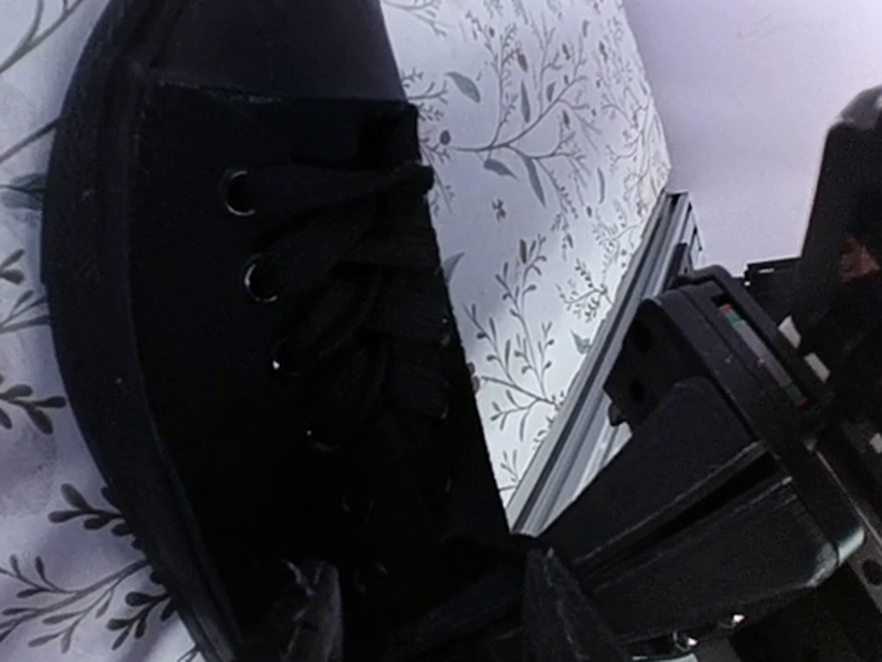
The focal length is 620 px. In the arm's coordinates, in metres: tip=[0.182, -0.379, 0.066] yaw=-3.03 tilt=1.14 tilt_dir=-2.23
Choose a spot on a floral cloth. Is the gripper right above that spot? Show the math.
Floral cloth: pixel (9, 596)
Spot straight below the gripper: (211, 537)
Offset right in the picture ≈ -0.048 m
Offset up in the picture ≈ -0.011 m
Picture right, in the arm's axes = (cos(yaw), sin(yaw)) = (cos(-3.03), sin(-3.03)) = (-0.994, -0.111)
Picture up, in the arm's axes = (-sin(yaw), cos(yaw)) = (0.111, -0.994)
Move = offset right × picture right + offset up × picture up = -0.048 × (-0.994, -0.111) + (-0.011) × (0.111, -0.994) = (0.046, 0.016) m
New position = tip + move = (0.182, -0.379) + (0.046, 0.016) = (0.228, -0.363) m
Distance to move = √(0.046² + 0.016²) = 0.049 m
Lined up (within 0.02 m)? 0.049 ≥ 0.02, so no
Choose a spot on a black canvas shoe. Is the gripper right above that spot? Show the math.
Black canvas shoe: pixel (258, 345)
Spot straight below the gripper: (211, 537)
Offset right in the picture ≈ -0.016 m (measured in the arm's xy plane; from this camera angle, the point appears right of the landing spot)
Offset up in the picture ≈ 0.040 m
Picture right, in the arm's axes = (cos(yaw), sin(yaw)) = (cos(-3.03), sin(-3.03)) = (-0.994, -0.111)
Picture up, in the arm's axes = (-sin(yaw), cos(yaw)) = (0.111, -0.994)
Move = offset right × picture right + offset up × picture up = -0.016 × (-0.994, -0.111) + 0.040 × (0.111, -0.994) = (0.020, -0.038) m
New position = tip + move = (0.182, -0.379) + (0.020, -0.038) = (0.202, -0.417) m
Distance to move = √(0.020² + (-0.038)²) = 0.043 m
Lined up (within 0.02 m)? 0.043 ≥ 0.02, so no
